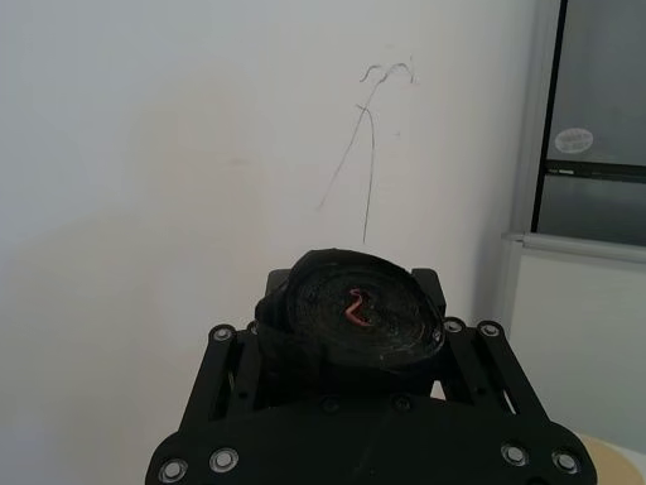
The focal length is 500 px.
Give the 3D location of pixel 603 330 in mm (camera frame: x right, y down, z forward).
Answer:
(515, 161, 888)

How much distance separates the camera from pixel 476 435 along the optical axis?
0.403ft

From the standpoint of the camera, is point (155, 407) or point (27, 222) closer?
point (27, 222)

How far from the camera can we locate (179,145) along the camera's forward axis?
0.249 meters

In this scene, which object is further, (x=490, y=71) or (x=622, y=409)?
(x=622, y=409)

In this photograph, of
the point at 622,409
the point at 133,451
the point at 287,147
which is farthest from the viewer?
the point at 622,409

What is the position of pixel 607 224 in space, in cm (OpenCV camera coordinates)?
(58.9, -3.8, 100.3)

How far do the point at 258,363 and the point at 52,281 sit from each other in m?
0.106

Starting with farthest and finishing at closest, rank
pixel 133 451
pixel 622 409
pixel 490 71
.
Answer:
pixel 622 409 → pixel 490 71 → pixel 133 451

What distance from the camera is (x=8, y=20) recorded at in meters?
0.175

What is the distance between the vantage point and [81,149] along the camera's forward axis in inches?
8.08

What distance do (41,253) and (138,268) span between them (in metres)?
0.048

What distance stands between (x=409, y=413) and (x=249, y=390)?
4.7 centimetres

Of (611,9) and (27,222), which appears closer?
(27,222)

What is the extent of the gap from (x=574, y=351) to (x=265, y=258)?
809mm

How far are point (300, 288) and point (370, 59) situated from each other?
0.983 feet

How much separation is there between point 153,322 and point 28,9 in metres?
0.143

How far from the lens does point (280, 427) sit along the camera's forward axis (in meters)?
0.125

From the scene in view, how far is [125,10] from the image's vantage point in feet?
0.693

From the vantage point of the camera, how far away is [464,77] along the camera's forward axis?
61.7cm

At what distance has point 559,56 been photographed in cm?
99.3

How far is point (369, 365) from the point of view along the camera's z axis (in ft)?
0.451

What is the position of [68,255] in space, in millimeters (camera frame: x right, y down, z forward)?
(-105, 6, 208)
